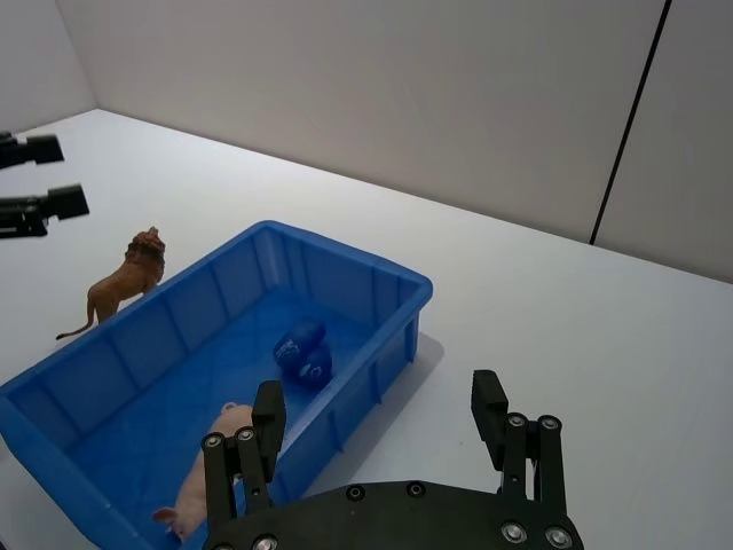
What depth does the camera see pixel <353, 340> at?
15.2 inches

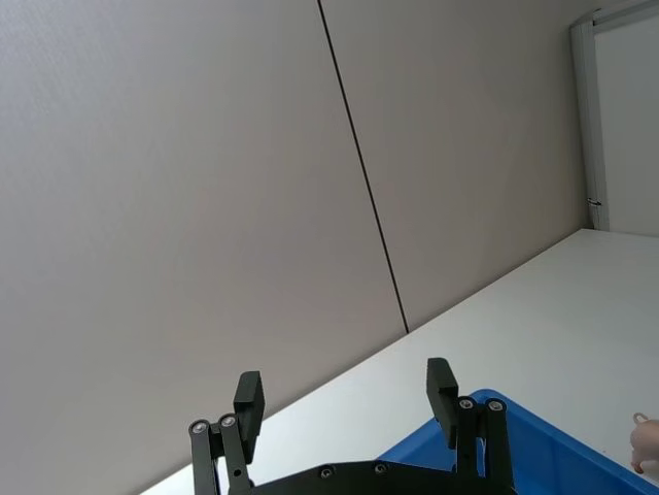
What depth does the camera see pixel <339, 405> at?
19.5 inches

